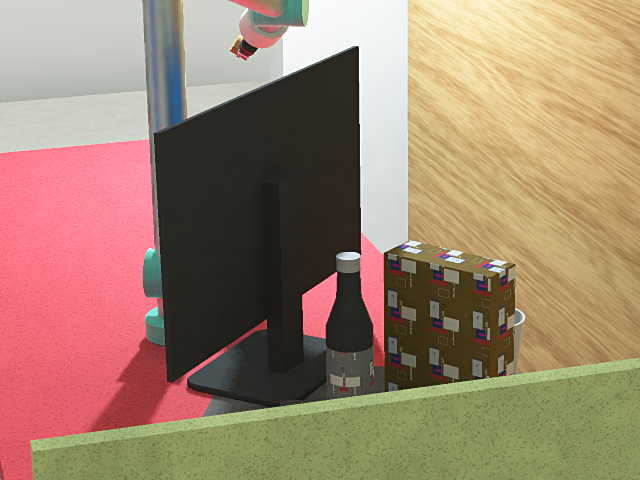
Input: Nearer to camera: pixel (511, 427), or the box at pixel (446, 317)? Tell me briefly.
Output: Pretty sure it's pixel (511, 427).
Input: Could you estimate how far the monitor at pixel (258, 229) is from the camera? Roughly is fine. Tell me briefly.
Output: I'd estimate 2.2 metres.
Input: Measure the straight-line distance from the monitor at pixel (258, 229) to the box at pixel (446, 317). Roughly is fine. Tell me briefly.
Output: Approximately 0.3 metres.
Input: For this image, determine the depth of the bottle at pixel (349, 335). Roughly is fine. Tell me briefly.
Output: Roughly 2.0 metres.
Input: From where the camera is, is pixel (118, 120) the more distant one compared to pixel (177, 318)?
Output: Yes.
